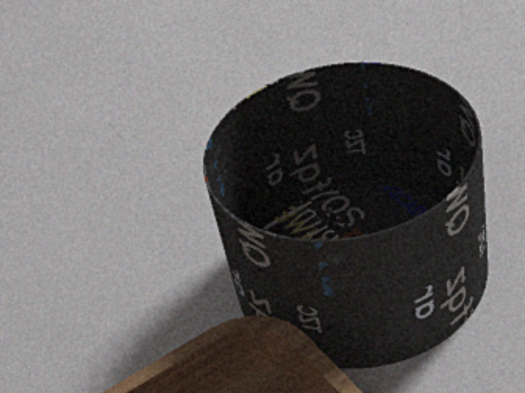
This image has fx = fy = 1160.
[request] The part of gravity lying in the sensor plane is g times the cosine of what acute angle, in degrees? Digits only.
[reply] 41
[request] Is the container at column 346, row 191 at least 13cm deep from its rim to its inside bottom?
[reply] no
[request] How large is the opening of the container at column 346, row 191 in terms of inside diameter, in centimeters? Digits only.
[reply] 10
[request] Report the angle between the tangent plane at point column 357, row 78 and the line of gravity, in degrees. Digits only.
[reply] 0
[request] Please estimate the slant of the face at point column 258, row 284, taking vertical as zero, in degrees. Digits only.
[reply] 1
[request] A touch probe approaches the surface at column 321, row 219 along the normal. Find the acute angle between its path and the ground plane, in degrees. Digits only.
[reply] 90
